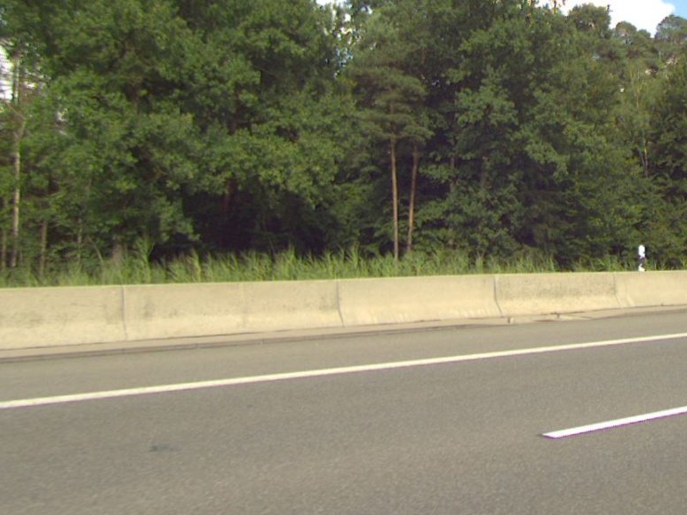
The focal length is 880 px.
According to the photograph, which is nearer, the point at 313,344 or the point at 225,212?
the point at 313,344

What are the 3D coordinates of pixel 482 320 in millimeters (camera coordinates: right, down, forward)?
(2429, 1073, 15230)

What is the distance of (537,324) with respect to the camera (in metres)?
15.2

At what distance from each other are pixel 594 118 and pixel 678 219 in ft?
49.8

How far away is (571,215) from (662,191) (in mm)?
11057

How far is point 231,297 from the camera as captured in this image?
13.5 metres

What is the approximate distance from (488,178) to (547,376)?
39.7m

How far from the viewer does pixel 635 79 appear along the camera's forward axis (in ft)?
219

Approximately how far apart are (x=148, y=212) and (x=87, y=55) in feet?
16.7

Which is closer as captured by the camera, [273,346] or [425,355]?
[425,355]

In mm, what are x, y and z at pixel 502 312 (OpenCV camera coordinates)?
(3003, 992, 16315)

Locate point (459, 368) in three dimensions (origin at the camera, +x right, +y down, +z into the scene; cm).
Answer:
(134, 122, 1007)

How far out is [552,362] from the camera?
412 inches

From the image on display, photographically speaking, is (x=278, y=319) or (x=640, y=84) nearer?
(x=278, y=319)

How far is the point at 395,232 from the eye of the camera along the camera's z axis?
5297 cm

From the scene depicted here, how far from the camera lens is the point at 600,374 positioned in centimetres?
952

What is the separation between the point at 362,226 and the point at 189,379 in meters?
46.3

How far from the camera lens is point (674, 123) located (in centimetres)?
6584

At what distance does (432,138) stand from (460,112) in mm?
3496

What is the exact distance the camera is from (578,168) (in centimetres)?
5179

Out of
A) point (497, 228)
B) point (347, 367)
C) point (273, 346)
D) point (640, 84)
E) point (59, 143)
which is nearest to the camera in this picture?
point (347, 367)

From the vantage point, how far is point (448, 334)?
44.8ft

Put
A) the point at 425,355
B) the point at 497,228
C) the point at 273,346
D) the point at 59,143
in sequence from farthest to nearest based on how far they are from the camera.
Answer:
the point at 497,228 > the point at 59,143 > the point at 273,346 > the point at 425,355
